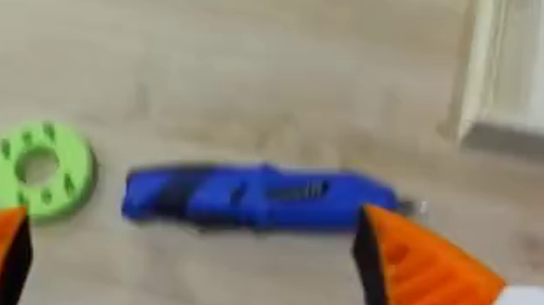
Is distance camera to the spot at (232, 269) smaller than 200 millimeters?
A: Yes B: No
B: No
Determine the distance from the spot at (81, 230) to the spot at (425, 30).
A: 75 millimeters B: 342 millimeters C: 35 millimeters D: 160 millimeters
B: 342 millimeters
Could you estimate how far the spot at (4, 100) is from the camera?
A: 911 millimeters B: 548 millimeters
B: 548 millimeters
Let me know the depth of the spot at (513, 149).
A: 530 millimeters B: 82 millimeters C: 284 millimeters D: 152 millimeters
A: 530 millimeters
